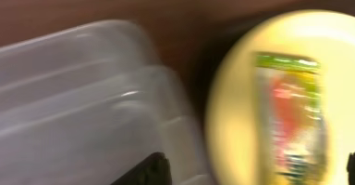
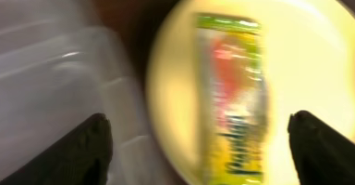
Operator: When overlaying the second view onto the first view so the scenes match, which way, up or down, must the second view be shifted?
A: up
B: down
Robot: B: down
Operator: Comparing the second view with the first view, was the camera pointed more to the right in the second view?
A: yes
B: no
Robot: A: yes
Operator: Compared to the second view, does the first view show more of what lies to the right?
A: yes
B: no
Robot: B: no
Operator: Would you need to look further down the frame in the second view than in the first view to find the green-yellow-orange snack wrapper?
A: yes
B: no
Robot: B: no
